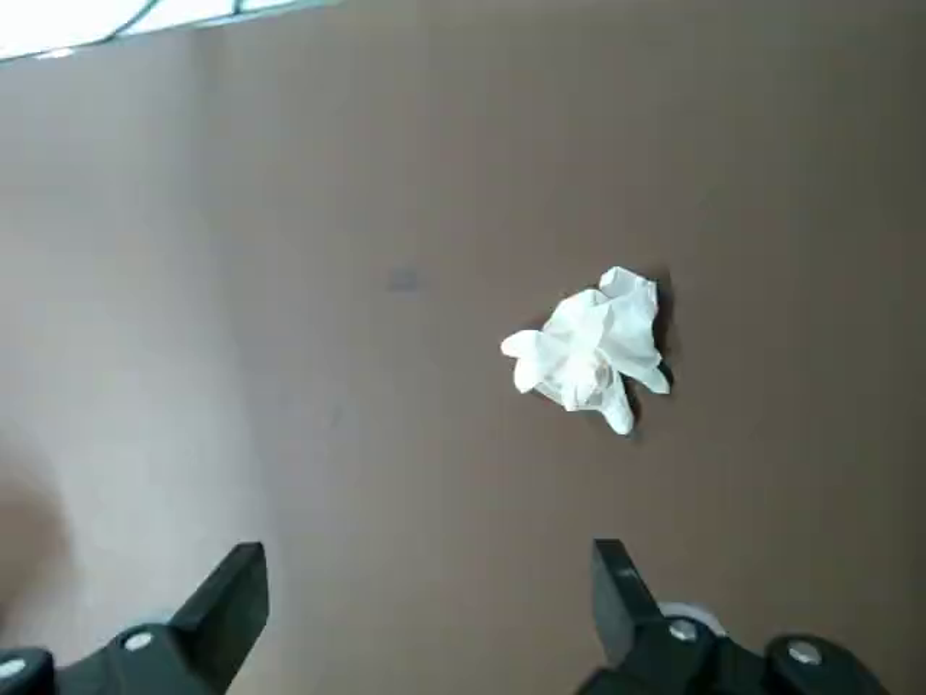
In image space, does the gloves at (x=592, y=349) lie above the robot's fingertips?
Yep.

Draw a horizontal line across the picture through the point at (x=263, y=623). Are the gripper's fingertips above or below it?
Above.

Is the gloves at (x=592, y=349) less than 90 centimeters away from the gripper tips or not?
Yep.

